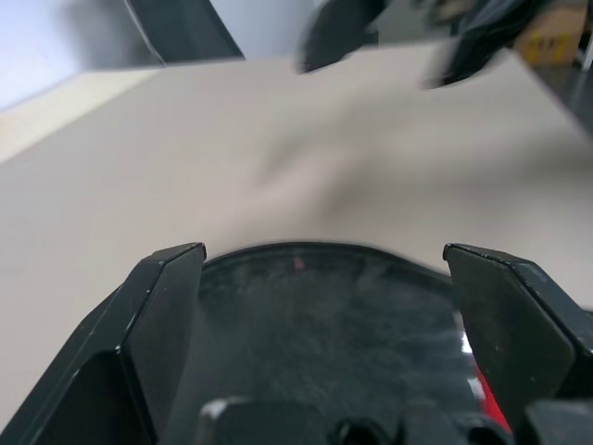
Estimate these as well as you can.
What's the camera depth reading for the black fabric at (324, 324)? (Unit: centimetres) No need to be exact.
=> About 18 centimeters.
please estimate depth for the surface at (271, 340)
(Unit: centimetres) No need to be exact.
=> The surface at (271, 340) sits about 18 centimeters away.
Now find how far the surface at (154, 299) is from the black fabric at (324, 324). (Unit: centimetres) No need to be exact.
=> I get 13 centimeters.
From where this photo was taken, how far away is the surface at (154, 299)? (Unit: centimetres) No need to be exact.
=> It's 7 centimeters away.
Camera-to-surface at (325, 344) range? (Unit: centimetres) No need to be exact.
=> Around 18 centimeters.
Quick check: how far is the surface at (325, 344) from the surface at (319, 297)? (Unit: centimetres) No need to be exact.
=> ~3 centimeters
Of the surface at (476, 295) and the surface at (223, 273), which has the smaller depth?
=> The surface at (476, 295) is nearer the lens.
